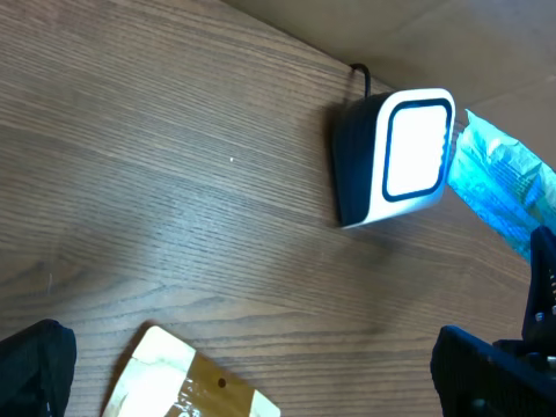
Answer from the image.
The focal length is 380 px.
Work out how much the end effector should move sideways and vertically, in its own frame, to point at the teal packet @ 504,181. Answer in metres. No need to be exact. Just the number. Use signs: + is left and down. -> (-0.19, 0.03)
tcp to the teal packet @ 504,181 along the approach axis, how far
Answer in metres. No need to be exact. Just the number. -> 0.19
